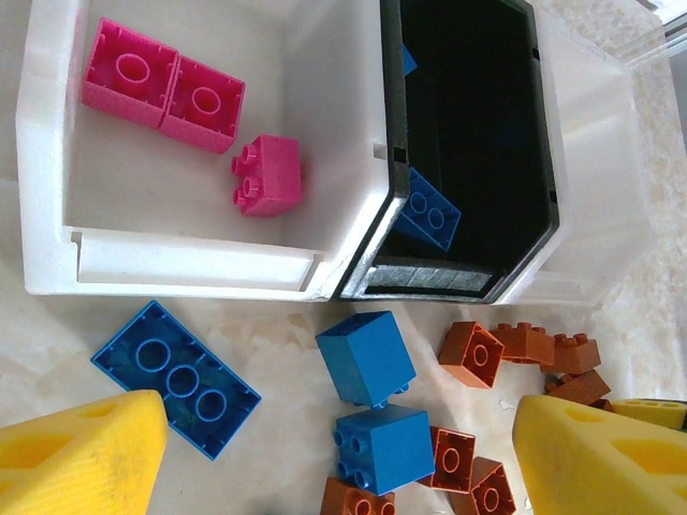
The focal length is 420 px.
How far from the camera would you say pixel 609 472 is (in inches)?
2.48

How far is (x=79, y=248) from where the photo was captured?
14.1 centimetres

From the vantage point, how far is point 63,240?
135 mm

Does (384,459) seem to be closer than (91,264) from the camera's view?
No

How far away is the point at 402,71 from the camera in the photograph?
18.5 cm

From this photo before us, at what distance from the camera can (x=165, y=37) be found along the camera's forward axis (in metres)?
0.210

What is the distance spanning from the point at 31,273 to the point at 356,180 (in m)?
0.120

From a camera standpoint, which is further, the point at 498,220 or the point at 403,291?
the point at 498,220

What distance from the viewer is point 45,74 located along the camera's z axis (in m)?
0.112

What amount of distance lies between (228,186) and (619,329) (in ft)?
1.297

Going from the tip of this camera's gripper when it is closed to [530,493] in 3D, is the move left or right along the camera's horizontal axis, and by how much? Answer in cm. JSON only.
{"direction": "right", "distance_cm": 4.0}

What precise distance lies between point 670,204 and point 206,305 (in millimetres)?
582

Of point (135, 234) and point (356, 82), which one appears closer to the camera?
point (135, 234)

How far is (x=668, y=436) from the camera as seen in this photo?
0.233ft

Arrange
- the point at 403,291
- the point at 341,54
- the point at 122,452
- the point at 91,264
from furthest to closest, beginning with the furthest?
the point at 403,291 → the point at 341,54 → the point at 91,264 → the point at 122,452

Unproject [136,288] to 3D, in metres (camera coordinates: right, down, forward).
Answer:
(-0.075, 0.010, 0.158)

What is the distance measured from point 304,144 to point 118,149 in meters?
0.087

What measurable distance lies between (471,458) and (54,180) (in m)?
0.245

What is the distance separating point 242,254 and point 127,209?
0.063 m

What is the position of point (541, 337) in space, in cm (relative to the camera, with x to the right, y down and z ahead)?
(14.0, 5.2, 28.6)

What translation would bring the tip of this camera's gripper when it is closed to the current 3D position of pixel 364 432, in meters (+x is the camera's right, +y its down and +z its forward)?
(0.013, 0.050, 0.112)

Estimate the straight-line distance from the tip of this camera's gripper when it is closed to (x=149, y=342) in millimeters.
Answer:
105

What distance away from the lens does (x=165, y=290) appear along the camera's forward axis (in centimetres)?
16.4

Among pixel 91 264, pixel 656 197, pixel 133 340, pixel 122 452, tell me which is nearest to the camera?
pixel 122 452

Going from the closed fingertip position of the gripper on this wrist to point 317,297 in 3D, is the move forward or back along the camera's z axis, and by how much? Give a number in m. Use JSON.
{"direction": "forward", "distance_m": 0.103}

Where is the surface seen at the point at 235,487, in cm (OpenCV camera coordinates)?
(-4.7, 10.6, 19.6)

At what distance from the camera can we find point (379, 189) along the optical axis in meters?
0.169
